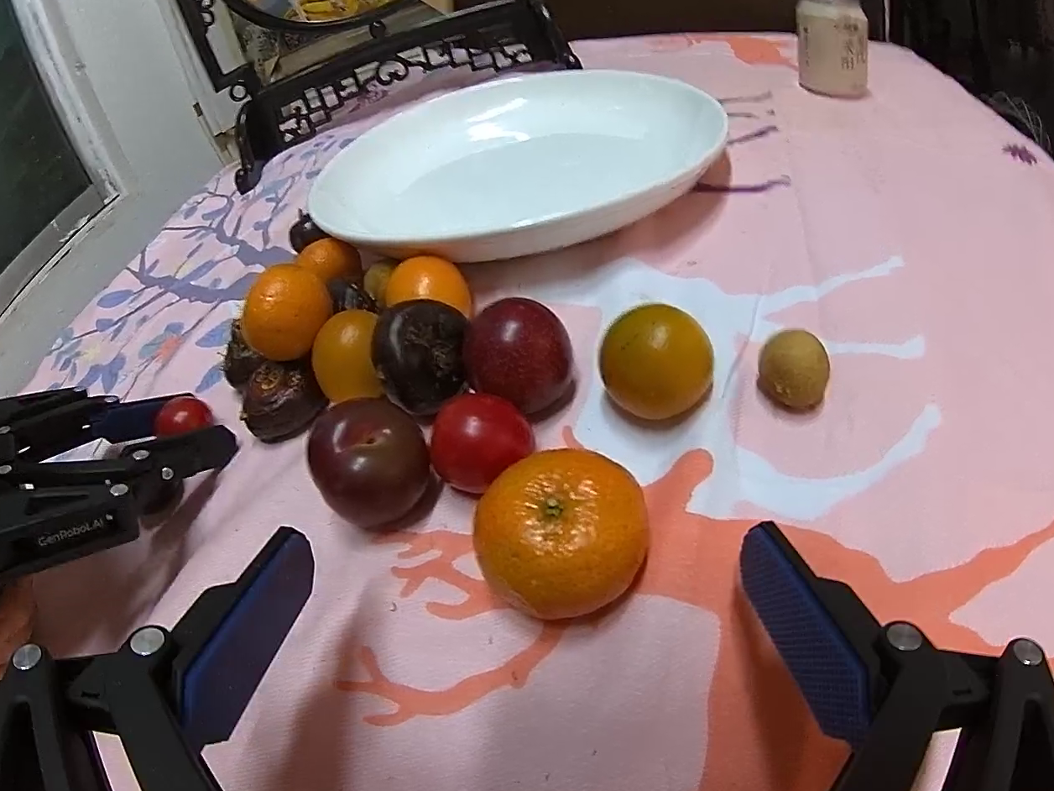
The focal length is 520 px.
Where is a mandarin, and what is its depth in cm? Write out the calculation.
Pixel: (560, 533)
Endpoints: (472, 545), (649, 523)
Apparent span = √((649 - 472)² + (545 - 523)²) = 178 px
Real span ≈ 4.3 cm
Depth = focal length × real span / apparent span = 520 × 4.3 / 178 = 12.6 cm
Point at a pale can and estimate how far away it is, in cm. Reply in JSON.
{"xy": [835, 44], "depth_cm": 29.6}
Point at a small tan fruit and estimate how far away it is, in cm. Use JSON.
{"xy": [795, 369], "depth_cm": 14.6}
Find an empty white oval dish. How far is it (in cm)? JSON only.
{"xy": [520, 170], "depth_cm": 30.5}
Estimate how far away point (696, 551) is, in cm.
13.2
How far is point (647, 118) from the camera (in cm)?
31.3
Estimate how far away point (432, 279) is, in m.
0.204
